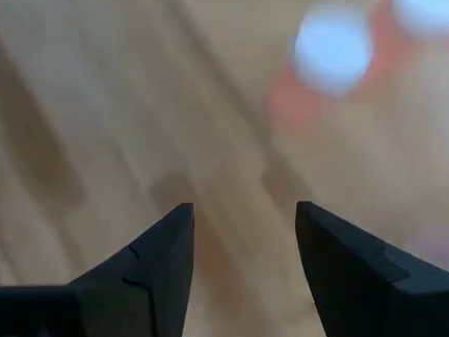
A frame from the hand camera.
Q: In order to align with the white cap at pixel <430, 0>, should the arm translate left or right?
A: Right!
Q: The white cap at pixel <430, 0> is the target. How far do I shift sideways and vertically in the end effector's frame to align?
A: 11.5 cm right; 7.3 cm up.
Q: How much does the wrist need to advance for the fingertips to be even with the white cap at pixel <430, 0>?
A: Roughly 12.3 cm.
